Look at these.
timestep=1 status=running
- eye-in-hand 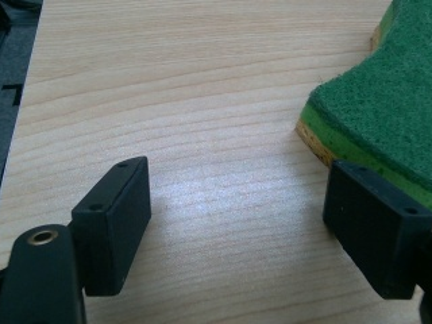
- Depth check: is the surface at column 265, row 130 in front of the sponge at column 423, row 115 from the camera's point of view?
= No.
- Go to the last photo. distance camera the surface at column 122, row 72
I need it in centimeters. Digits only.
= 14.2
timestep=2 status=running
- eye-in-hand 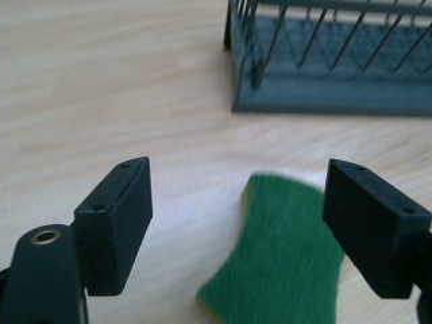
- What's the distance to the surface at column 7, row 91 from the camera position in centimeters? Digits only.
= 24.1
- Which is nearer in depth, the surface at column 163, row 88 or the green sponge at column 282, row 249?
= green sponge at column 282, row 249
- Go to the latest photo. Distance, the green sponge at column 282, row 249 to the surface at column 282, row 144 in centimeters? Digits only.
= 10.3
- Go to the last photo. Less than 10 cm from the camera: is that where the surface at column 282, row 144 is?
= No.
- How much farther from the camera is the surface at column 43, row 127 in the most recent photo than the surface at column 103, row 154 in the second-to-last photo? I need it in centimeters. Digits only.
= 10.7
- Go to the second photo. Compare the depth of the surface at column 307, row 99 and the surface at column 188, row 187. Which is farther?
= surface at column 307, row 99
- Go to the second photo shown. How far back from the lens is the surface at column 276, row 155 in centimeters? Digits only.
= 24.0
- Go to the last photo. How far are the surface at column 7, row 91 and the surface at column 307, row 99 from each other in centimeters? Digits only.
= 25.6
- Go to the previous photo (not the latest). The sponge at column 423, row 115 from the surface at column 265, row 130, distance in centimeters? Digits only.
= 5.6
